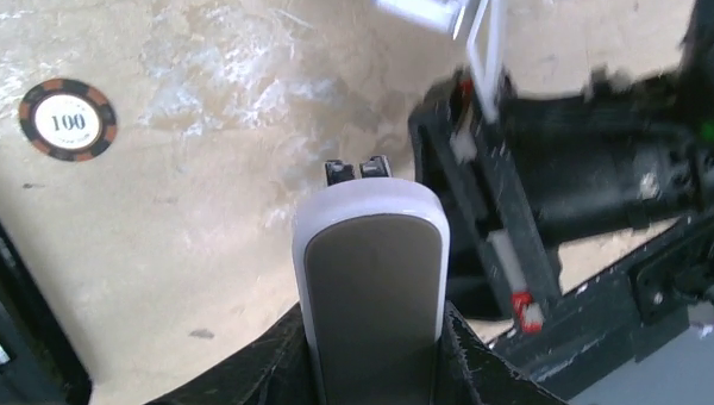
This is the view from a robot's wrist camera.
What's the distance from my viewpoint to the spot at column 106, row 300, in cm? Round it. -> It's about 30 centimeters away.
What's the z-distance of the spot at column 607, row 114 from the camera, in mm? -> The camera is 171 millimeters from the spot at column 607, row 114.
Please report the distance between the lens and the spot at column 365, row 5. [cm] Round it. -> 28 centimeters from the camera.
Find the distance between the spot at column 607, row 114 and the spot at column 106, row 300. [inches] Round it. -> About 11 inches, straight-line.
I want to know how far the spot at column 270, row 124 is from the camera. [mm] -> Roughly 291 millimeters.
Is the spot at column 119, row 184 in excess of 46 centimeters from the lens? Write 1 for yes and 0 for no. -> 0
